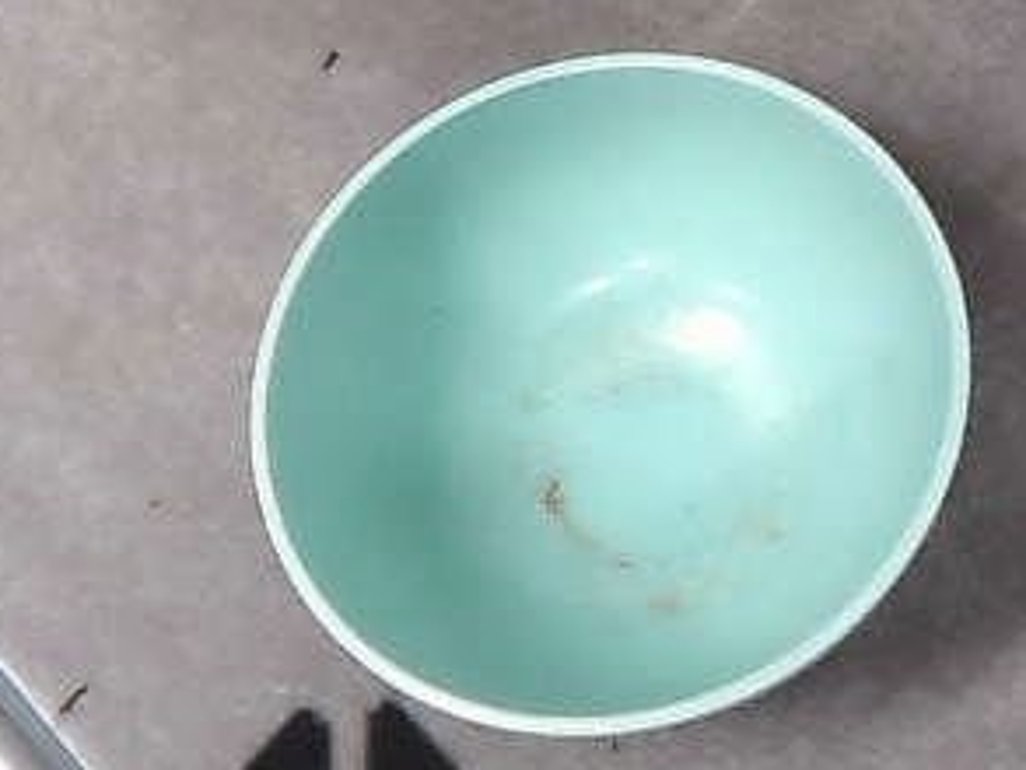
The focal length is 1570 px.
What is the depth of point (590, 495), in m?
0.311
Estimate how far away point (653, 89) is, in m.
0.280
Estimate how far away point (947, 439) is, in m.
0.247
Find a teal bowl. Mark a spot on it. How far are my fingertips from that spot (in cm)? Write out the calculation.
Where the fingertips would meet: pixel (352, 759), depth ≈ 12.3 cm
Teal bowl: pixel (607, 386), depth ≈ 31.6 cm
Ahead = object depth − fingertip depth = 31.6 − 12.3 = 19.3 cm
Right of the fingertips ≈ 5.3 cm
Down from the fingertips ≈ -2.8 cm
Distance = √(ahead² + right² + down²) = √(19.3² + 5.3² + (-2.8)²) = 20.2 cm
